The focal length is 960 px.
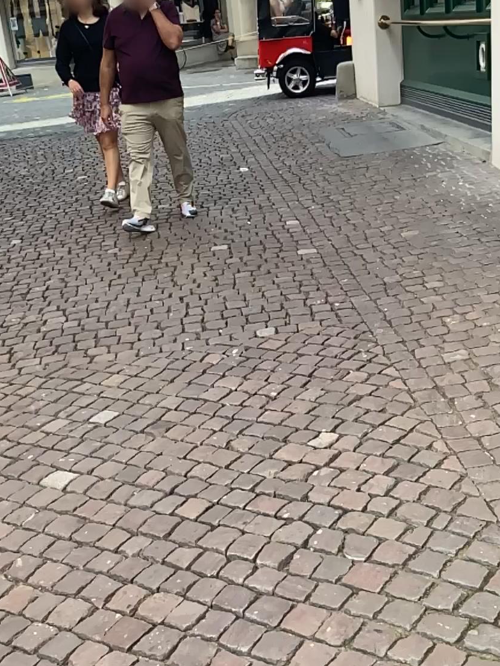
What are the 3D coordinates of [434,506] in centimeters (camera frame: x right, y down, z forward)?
(54, 50, 277)

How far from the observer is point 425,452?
3093mm

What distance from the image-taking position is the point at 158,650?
7.65 feet

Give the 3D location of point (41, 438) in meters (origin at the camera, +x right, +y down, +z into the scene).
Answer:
(-0.80, 0.40, 3.68)

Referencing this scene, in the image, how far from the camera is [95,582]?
2.67 m

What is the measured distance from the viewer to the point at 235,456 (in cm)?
326

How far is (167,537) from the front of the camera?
284cm

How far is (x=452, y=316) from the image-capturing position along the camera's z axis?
4.28 meters

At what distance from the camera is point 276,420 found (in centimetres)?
350

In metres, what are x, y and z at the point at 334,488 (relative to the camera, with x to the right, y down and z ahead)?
(0.26, 0.48, 2.95)

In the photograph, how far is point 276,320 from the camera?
4.56 m

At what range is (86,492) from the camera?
10.5 feet
